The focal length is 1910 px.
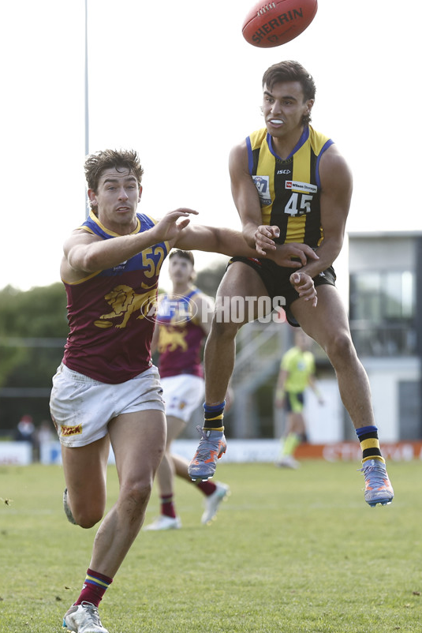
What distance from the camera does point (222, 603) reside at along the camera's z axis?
38.6 feet

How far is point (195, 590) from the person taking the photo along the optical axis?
1261 cm

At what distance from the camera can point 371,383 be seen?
6556 centimetres

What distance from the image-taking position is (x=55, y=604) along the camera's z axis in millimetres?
11821

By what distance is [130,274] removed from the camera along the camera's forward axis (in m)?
10.9

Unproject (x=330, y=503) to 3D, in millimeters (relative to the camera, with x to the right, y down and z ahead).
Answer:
(1520, 2391, 24381)

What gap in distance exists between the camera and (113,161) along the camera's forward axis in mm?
10662

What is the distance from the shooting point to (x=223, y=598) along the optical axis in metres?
12.0

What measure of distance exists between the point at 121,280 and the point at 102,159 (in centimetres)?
70

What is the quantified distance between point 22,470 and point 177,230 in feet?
106

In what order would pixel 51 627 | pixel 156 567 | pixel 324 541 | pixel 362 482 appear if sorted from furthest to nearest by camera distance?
pixel 362 482, pixel 324 541, pixel 156 567, pixel 51 627

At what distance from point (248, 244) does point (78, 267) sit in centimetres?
149

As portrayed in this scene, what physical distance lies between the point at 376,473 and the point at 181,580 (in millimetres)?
2721

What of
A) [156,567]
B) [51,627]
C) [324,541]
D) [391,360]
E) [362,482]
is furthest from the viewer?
[391,360]

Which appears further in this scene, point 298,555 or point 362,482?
point 362,482

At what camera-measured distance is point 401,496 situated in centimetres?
2629

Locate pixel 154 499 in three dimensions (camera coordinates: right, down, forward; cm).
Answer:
(-77, 248, 2595)

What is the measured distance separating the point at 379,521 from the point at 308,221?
361 inches

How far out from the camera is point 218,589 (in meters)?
12.6

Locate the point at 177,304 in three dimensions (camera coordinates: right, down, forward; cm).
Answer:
(-35, -13, 1975)

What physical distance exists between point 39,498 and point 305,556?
1194cm

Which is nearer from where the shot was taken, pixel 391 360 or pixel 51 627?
pixel 51 627

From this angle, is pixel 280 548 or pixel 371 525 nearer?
pixel 280 548
